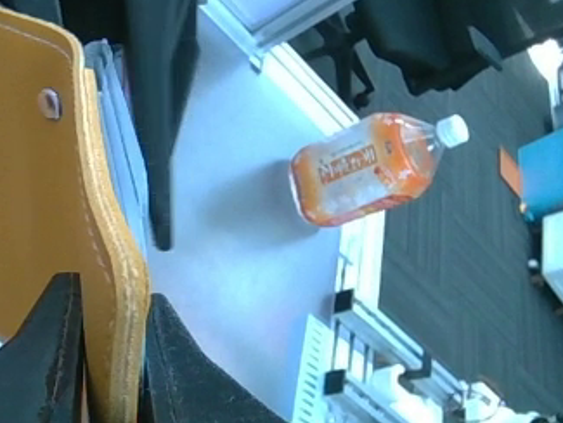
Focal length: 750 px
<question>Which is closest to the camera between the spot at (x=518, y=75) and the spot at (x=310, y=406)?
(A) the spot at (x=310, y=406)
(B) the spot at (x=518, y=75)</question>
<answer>A</answer>
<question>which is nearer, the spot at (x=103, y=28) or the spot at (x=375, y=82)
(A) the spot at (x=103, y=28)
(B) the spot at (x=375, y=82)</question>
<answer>A</answer>
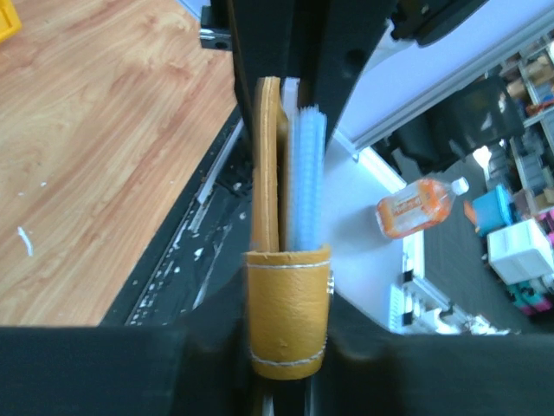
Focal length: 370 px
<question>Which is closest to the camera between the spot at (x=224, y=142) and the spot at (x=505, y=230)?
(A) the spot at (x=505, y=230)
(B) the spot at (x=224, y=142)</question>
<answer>B</answer>
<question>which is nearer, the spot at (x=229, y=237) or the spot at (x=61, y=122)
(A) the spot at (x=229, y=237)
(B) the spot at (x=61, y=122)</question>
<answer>B</answer>
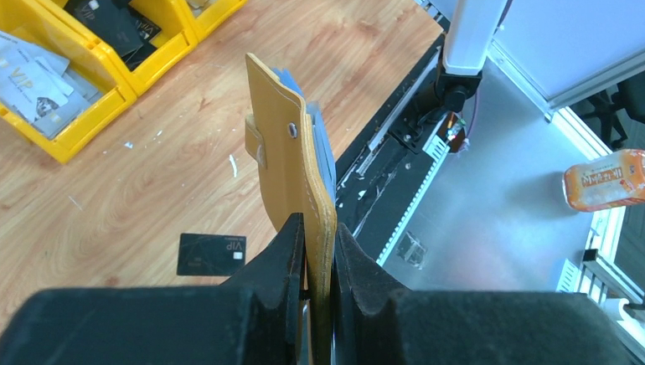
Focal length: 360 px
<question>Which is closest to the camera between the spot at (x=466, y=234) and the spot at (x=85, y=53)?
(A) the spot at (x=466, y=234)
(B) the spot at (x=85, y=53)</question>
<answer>B</answer>
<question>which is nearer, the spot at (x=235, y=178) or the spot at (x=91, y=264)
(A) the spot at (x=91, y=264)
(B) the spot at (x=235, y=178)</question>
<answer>A</answer>
